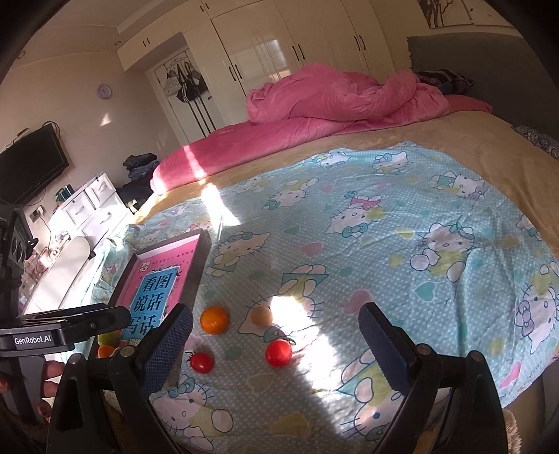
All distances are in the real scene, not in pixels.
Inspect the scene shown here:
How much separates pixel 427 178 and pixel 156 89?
3804mm

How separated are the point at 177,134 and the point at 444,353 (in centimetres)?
387.3

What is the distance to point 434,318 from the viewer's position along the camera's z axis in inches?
6.62

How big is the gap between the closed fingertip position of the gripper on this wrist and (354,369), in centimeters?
11.5

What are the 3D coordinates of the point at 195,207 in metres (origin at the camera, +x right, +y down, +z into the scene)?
(-0.239, -0.107, 0.590)

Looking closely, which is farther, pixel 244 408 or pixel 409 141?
pixel 409 141

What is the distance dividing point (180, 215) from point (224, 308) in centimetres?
41.4

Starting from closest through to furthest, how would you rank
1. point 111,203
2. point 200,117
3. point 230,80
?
1. point 111,203
2. point 230,80
3. point 200,117

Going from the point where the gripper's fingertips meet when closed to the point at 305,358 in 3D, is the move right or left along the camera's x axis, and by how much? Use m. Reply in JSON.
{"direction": "right", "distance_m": 0.028}

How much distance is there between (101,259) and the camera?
0.604 m

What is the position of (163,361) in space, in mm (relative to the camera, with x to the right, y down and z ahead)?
(-50, 52, 75)

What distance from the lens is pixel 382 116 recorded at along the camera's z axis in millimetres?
641

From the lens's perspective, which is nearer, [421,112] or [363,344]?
[363,344]

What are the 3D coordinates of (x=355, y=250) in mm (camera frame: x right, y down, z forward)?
(109, 8, 286)

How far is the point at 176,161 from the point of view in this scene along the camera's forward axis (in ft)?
2.927

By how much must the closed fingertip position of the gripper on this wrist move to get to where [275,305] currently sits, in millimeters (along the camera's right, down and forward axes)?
(-4, 42, 141)

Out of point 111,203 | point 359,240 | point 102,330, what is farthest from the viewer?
point 111,203

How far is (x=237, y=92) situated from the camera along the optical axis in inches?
83.16

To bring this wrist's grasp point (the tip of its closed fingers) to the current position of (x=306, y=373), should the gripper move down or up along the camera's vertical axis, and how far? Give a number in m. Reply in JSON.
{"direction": "down", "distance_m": 0.093}

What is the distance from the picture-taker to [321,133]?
712mm

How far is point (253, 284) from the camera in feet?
1.010

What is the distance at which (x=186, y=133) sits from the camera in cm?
298.5

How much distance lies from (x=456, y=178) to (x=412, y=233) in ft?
0.654

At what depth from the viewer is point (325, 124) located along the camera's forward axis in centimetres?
68.7

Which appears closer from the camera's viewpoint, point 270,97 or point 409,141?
point 409,141

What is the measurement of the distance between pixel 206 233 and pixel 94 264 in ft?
1.967

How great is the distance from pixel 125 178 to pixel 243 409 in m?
2.531
